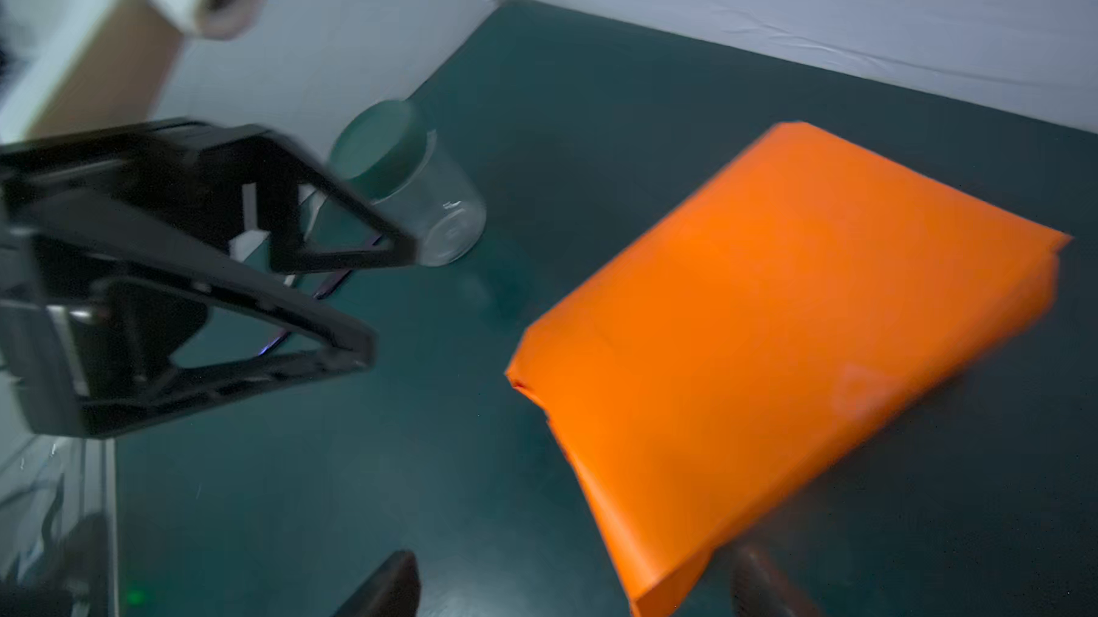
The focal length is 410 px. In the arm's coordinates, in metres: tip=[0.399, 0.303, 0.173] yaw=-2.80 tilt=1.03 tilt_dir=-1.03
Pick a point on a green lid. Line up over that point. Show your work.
Green lid: at (378, 150)
Spot straight below the gripper: (631, 590)
Error right in the picture ≈ -0.161 m
Error up in the picture ≈ 0.273 m
Picture right, in the arm's axes = (cos(yaw), sin(yaw)) = (cos(-2.80), sin(-2.80)) = (-0.942, -0.335)
Picture up, in the arm's axes = (-sin(yaw), cos(yaw)) = (0.335, -0.942)
Move = error right * picture right + error up * picture up = -0.161 * (-0.942, -0.335) + 0.273 * (0.335, -0.942) = (0.243, -0.203) m
Target = tip + move = (0.399, 0.303) + (0.243, -0.203) = (0.642, 0.100) m
Length of the move = sqrt(0.243^2 + (-0.203)^2) = 0.317 m
Lined up before moving (within 0.02 m)? 0.317 >= 0.02, so no
